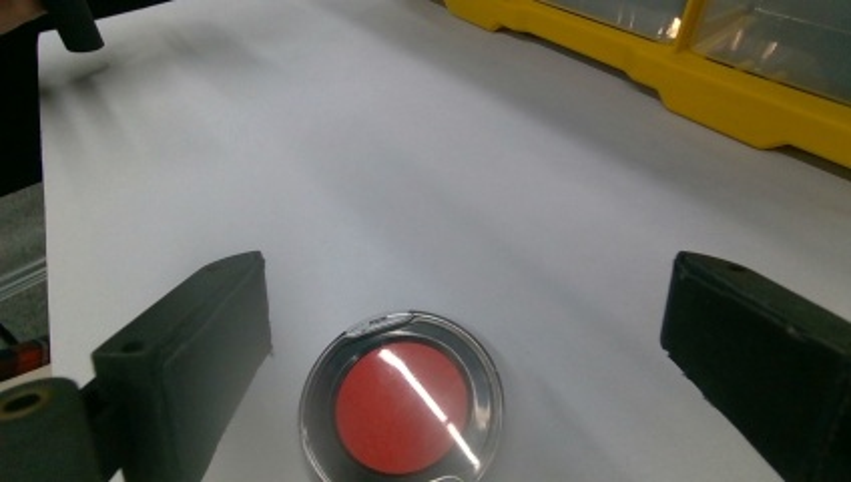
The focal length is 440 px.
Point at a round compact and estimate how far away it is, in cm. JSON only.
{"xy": [402, 388], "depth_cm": 13.7}
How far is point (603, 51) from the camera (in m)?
0.251
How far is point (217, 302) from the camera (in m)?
0.074
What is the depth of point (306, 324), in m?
0.159
